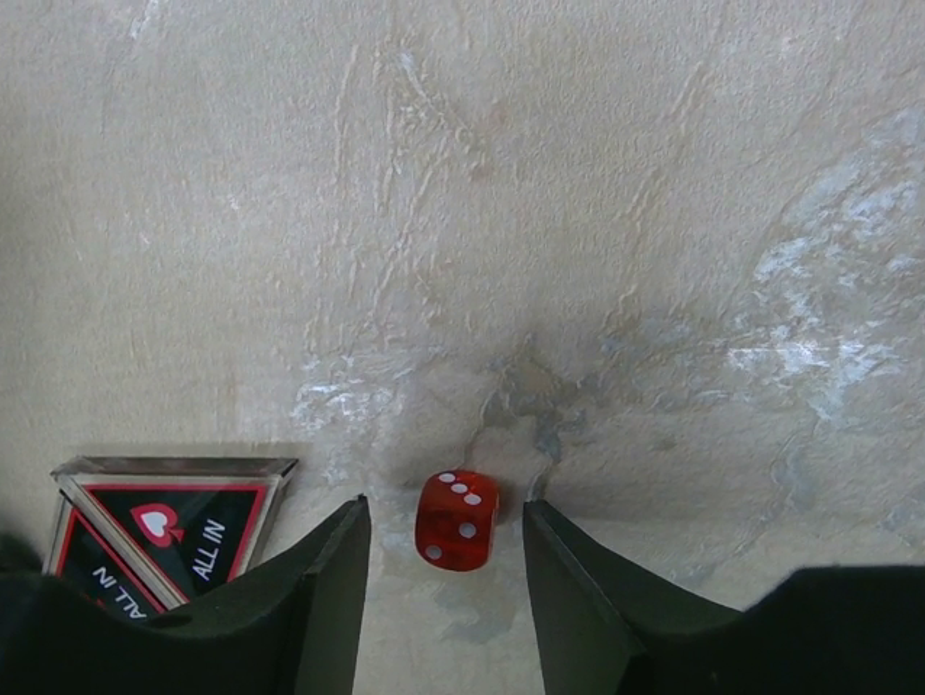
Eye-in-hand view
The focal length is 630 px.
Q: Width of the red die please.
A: Roughly 1.8 cm.
